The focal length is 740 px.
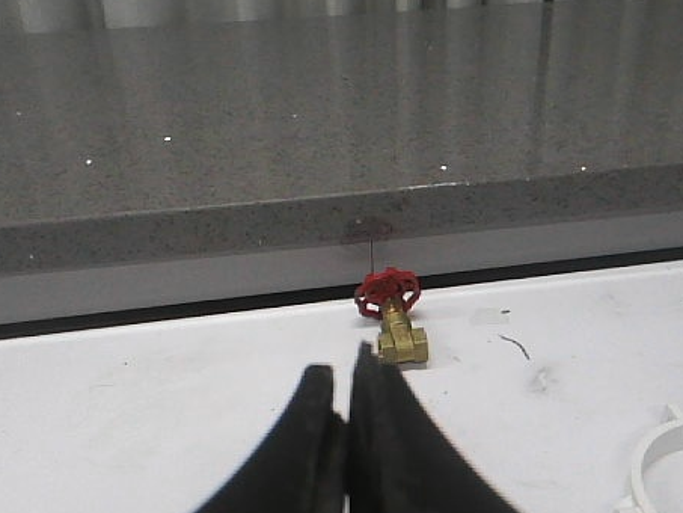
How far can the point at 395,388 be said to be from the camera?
0.368 feet

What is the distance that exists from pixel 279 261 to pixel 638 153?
313 mm

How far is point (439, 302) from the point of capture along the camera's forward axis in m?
0.606

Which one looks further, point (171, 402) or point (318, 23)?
point (318, 23)

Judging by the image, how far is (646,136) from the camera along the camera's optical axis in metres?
0.650

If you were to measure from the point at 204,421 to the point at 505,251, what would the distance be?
0.287m

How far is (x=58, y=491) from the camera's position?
44.6 cm

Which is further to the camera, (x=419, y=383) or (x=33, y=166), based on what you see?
(x=33, y=166)

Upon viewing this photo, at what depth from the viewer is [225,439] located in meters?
0.477

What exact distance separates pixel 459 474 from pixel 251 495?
0.024 meters

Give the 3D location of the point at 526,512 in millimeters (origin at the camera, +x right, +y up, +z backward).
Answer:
(104, -143, -417)

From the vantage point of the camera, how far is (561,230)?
620mm

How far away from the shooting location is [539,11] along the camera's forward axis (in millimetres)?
1097

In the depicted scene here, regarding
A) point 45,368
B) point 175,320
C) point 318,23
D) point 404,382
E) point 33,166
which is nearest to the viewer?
point 404,382

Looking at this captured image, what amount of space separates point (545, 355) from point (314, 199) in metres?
0.207

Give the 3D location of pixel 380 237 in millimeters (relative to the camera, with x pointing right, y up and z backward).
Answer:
(32, 15, -595)

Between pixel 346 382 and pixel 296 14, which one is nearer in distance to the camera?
pixel 346 382

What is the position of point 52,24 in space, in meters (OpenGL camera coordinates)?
(-0.416, 0.333, -1.075)

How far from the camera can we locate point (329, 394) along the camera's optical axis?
0.116m

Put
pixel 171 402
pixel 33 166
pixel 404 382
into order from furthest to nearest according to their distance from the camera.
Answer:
pixel 33 166 > pixel 171 402 > pixel 404 382

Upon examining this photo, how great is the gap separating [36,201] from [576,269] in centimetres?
44.7

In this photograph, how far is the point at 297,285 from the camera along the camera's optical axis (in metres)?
0.610

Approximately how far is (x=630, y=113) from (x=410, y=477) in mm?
692
